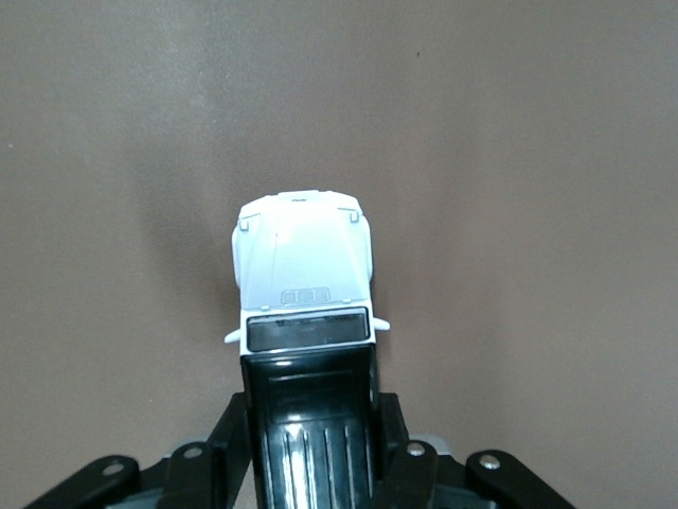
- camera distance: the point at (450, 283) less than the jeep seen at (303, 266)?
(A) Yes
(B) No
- (B)
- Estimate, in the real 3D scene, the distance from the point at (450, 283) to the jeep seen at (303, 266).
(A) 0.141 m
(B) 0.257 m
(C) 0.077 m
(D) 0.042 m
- (C)
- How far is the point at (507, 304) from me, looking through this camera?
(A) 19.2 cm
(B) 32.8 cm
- (A)
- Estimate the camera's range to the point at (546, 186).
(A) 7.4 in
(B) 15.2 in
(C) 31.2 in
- (A)
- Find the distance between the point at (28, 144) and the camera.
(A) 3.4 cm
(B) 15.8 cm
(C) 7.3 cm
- (B)
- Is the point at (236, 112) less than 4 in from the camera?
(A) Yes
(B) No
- (B)
